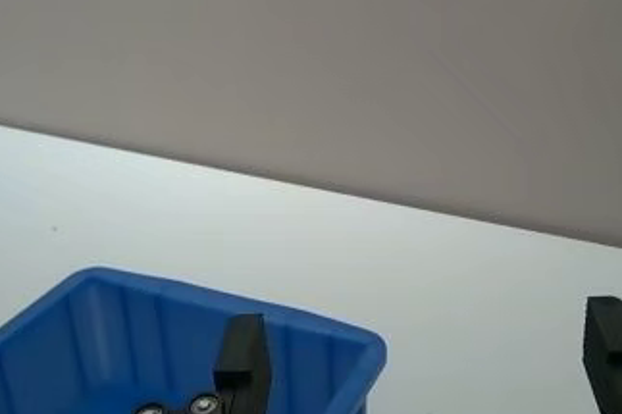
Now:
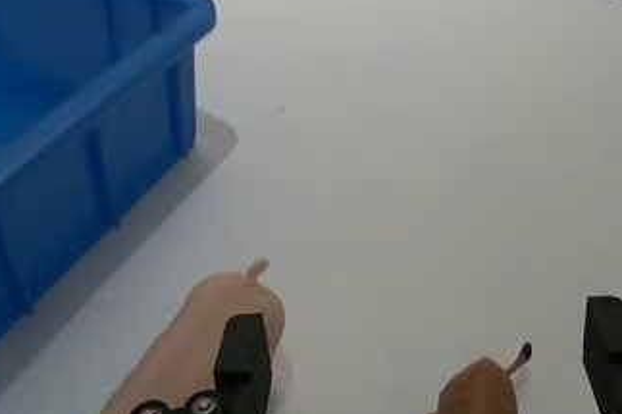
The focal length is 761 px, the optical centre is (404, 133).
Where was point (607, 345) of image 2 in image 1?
on the gripper
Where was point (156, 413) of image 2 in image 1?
on the gripper
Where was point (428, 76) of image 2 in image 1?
[546, 364]
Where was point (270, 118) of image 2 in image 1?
out of view
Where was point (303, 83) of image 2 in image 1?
[441, 388]
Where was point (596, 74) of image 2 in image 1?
out of view
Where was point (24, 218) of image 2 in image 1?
out of view
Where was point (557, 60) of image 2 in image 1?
out of view
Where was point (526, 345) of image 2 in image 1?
out of view
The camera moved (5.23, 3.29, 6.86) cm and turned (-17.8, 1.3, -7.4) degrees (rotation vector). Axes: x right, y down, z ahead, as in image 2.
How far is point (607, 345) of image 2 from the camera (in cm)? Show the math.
In image 1: it moves with the camera, so can't triangulate
Depth ~ 15.8 cm
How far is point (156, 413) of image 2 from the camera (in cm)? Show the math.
In image 1: it moves with the camera, so can't triangulate
Depth ~ 14.5 cm
